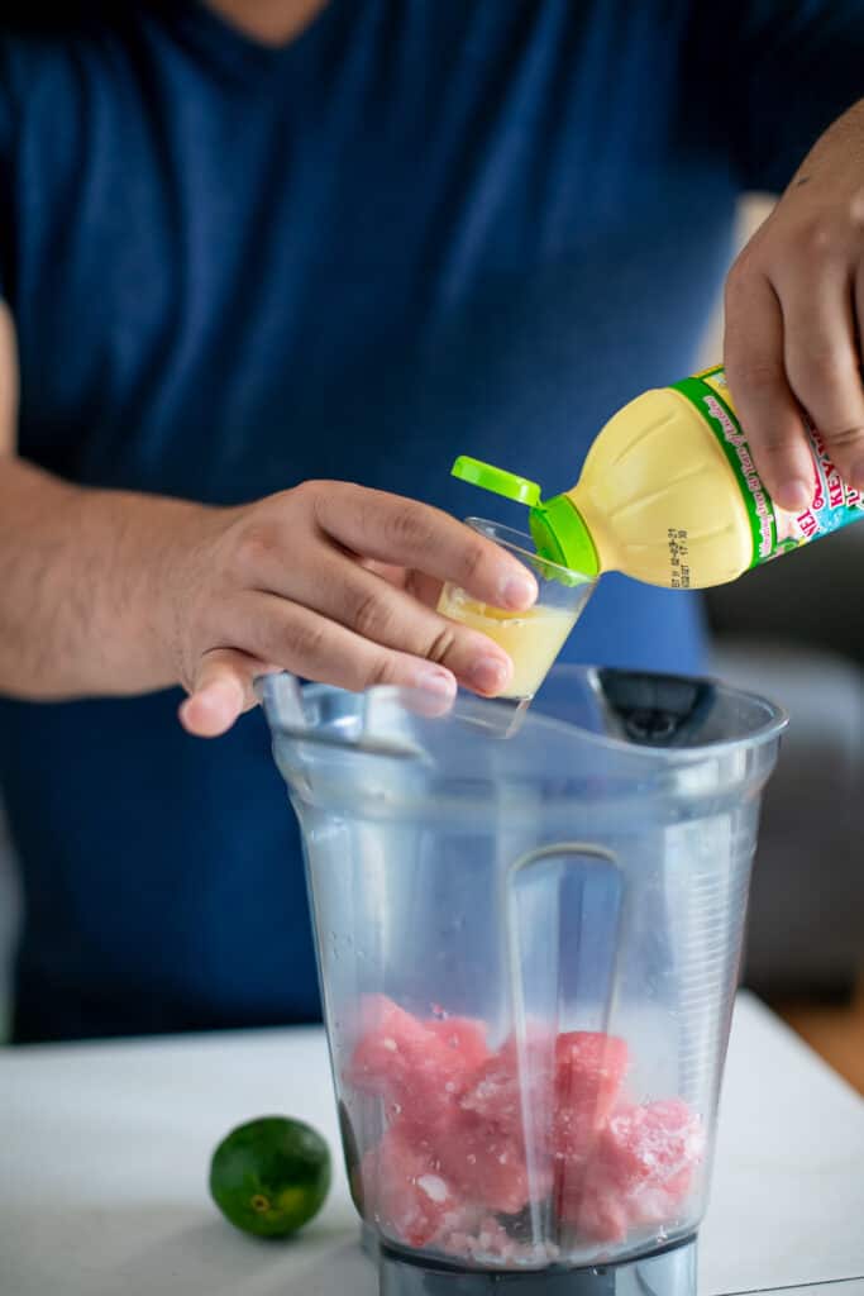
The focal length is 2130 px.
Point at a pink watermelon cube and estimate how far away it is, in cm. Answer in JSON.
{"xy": [633, 1172], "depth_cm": 66.4}
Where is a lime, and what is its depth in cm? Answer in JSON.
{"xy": [271, 1176], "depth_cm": 71.7}
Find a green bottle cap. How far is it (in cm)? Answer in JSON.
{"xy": [544, 517], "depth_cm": 70.6}
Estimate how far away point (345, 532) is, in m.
0.71
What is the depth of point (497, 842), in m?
0.65
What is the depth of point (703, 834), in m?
0.67
